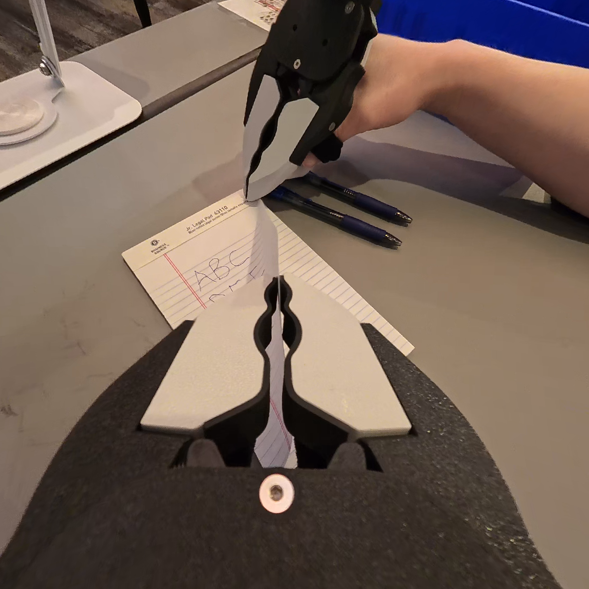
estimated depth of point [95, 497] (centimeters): 5.0
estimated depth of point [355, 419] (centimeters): 6.7
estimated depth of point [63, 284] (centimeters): 21.1
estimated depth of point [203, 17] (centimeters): 43.5
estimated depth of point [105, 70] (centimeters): 34.9
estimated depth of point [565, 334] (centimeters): 23.0
